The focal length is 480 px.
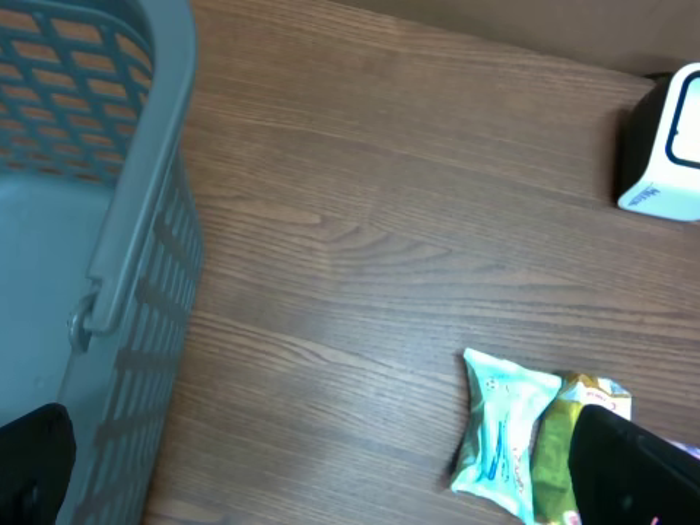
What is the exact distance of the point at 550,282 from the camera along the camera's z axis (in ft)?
1.58

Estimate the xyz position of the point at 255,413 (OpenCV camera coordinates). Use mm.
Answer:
(-86, 137, 423)

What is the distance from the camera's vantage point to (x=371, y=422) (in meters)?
0.43

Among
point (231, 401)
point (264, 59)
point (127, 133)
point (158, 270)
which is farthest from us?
point (264, 59)

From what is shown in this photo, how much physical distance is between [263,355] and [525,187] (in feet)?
1.04

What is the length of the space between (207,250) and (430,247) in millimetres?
220

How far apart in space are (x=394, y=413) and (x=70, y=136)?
1.184ft

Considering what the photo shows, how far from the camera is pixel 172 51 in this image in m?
0.19

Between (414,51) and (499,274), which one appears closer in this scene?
(499,274)

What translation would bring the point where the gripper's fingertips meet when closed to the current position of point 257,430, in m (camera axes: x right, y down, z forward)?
(-0.076, 0.117, 0.325)

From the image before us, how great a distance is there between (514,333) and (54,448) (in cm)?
43.6

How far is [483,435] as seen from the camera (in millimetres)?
409

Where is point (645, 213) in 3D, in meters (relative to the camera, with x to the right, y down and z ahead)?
(0.302, -0.050, 0.506)

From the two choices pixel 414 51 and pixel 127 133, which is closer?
pixel 127 133

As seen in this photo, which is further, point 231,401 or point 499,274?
point 499,274

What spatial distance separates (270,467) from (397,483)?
113 mm

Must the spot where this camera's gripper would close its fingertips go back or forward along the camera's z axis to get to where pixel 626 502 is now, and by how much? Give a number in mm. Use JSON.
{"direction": "back", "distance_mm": 21}

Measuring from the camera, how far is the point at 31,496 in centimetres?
7.9

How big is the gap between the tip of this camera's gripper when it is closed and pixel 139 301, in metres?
0.18

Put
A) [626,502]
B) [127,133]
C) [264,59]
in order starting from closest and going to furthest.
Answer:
[626,502]
[127,133]
[264,59]

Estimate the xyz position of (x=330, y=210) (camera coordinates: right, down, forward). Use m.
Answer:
(-0.021, -0.052, 0.478)

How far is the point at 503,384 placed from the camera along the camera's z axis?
0.42 meters

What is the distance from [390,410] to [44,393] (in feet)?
1.02

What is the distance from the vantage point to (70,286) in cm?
42.6

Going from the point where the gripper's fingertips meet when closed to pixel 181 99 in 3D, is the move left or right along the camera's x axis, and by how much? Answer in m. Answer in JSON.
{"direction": "left", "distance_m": 0.059}

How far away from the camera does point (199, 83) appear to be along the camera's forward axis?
1.647 feet

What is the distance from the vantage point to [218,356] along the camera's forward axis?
0.43 metres
